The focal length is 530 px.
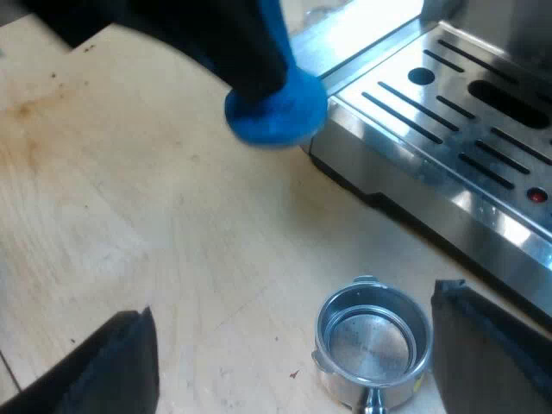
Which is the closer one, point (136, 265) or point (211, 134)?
point (136, 265)

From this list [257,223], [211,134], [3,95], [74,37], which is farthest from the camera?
[3,95]

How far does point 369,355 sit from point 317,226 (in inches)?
3.82

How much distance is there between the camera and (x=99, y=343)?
0.295 ft

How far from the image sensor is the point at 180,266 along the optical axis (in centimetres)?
34.6

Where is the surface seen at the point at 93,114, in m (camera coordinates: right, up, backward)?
(-0.159, 0.086, -0.445)

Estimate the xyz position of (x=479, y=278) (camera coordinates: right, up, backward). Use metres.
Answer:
(0.121, -0.038, -0.326)

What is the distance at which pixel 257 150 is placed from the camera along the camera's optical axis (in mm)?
406

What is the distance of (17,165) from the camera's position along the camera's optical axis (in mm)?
413

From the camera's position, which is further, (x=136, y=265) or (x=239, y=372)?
(x=136, y=265)

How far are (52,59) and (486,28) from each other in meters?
0.380

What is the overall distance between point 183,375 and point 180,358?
1.1cm

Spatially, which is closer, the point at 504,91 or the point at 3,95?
the point at 504,91

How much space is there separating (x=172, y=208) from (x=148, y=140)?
3.00 inches

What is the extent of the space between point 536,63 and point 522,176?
102mm

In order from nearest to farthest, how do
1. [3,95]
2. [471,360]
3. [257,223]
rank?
1. [471,360]
2. [257,223]
3. [3,95]

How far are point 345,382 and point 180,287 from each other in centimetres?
12.6

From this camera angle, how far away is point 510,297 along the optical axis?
12.48 inches

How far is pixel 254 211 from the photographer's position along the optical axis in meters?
0.370

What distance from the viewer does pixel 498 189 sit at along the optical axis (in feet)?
0.974

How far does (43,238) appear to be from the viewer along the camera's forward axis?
1.206ft

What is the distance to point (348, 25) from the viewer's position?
41.1 cm

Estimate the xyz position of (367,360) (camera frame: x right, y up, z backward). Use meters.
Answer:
(0.047, -0.081, -0.298)
